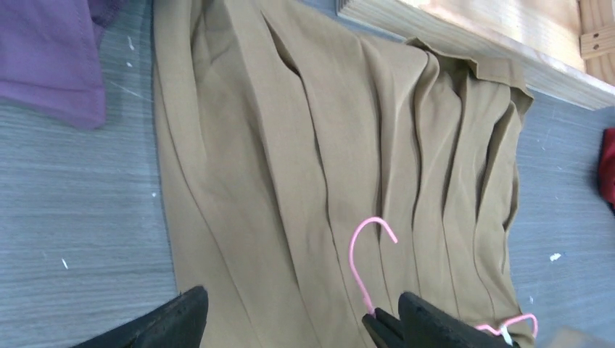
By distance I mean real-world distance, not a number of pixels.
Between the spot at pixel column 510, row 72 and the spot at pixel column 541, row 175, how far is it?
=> 0.180 m
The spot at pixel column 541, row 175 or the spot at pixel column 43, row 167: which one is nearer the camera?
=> the spot at pixel column 43, row 167
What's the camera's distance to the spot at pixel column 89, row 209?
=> 0.213 m
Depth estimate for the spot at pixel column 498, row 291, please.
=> 0.402 m
